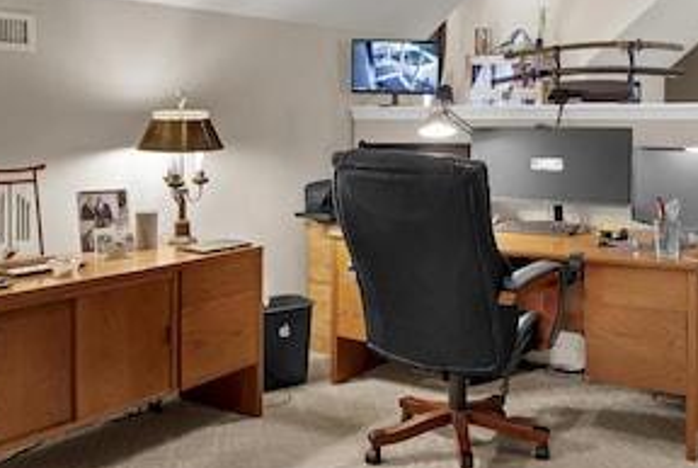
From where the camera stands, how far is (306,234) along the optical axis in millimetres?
4410

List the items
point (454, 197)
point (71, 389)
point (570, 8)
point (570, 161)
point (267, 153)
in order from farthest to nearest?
point (570, 8), point (267, 153), point (570, 161), point (71, 389), point (454, 197)

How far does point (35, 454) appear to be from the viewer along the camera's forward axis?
10.6 feet

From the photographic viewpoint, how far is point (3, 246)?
3193 millimetres

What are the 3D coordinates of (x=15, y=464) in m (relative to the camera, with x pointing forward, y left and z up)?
(3.15, 1.21, -0.83)

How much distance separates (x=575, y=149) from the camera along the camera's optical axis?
3.44 metres

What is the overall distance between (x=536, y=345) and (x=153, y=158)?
1924 mm

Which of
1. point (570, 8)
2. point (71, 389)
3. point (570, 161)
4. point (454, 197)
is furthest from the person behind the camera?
point (570, 8)

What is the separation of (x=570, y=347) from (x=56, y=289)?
2.38 m

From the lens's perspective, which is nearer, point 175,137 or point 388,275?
point 388,275

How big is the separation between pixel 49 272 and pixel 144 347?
1.46 ft

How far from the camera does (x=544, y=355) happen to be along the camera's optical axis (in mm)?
3958

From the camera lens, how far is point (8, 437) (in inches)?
108

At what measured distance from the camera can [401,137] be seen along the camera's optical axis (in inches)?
172

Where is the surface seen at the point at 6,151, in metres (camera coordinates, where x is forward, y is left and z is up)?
(3.14, 1.31, 0.34)

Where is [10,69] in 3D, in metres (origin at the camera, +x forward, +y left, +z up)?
(3.11, 1.30, 0.65)

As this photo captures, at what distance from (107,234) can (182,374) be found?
0.63 meters

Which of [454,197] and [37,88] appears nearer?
[454,197]

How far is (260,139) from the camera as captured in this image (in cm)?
415

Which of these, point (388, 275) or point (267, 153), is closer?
point (388, 275)

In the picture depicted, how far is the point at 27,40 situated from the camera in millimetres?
3142

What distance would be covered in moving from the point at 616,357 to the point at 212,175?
83.2 inches

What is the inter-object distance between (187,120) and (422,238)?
1.37 m
